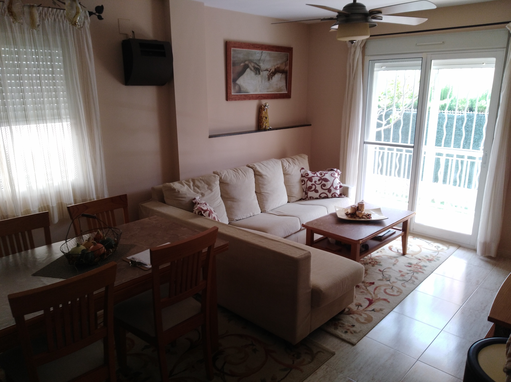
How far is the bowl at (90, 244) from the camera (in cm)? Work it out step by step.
Opposite edges: (64, 255), (121, 232)
Real span ≈ 35.4 cm
Span in pixels = sqrt((121 - 64)^2 + (255 - 232)^2) = 61 px
Focal length ≈ 380 px
Depth = focal length * real span / span in pixels = 380 * 35.4 / 61 = 220.5 cm
